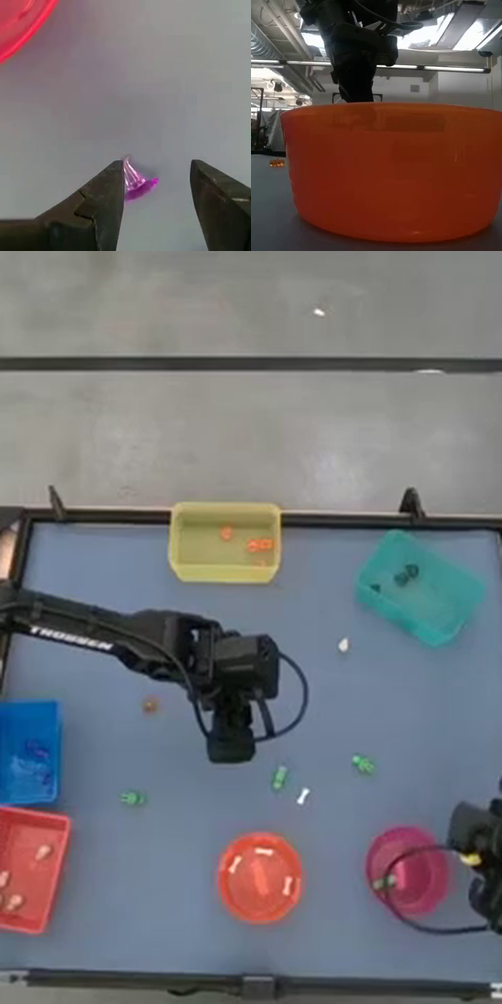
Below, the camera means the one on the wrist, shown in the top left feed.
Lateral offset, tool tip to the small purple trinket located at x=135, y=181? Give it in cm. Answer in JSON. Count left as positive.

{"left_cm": 1.2}

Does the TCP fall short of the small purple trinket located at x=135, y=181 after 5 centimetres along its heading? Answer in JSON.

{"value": false}

